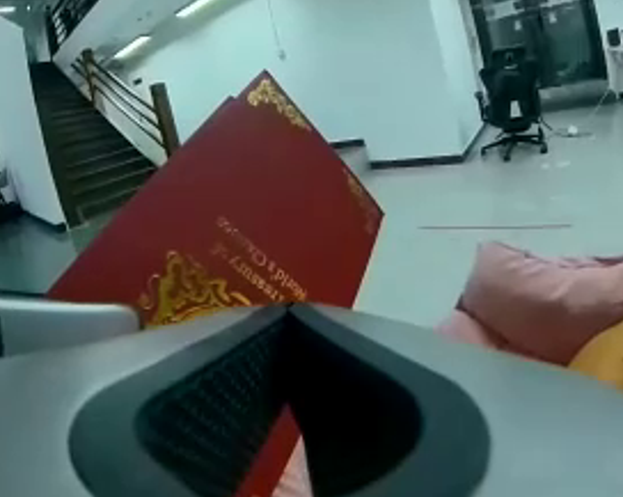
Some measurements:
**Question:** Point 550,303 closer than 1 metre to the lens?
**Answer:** yes

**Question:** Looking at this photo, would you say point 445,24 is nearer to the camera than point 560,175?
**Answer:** no

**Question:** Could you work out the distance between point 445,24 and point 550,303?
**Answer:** approximately 3.41 metres

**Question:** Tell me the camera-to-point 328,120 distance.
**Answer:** approximately 3.76 metres

